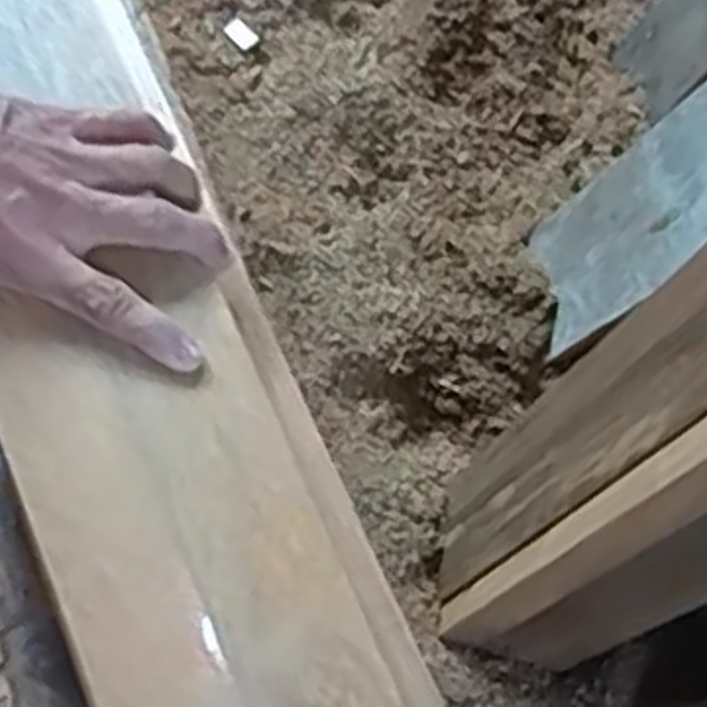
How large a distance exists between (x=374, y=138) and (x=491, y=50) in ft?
0.528

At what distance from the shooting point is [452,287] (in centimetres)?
109.2

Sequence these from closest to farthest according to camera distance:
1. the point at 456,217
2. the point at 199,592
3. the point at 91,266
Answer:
the point at 199,592, the point at 91,266, the point at 456,217

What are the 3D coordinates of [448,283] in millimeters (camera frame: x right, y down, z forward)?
(94, -67, 1093)

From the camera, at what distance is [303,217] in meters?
1.123

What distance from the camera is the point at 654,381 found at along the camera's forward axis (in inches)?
28.42

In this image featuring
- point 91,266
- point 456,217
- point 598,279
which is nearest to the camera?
point 91,266

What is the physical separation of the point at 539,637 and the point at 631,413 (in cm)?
27.3

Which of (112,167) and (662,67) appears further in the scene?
(662,67)

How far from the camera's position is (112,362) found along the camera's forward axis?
1.724 ft

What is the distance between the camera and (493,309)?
1.079 m

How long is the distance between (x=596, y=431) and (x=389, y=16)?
57.1cm

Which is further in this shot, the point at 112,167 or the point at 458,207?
the point at 458,207

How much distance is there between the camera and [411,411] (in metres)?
1.097

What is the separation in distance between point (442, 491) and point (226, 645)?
57.3cm

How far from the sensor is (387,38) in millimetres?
1163

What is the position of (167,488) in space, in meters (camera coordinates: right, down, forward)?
(-0.082, 0.060, 0.499)

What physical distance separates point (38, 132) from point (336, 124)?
0.647 meters

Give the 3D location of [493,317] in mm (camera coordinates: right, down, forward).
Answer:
(137, -35, 1080)

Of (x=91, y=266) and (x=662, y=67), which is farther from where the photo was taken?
(x=662, y=67)

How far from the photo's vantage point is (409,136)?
113.4 cm

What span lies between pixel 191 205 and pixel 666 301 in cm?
33.1

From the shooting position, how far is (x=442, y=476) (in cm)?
105.3
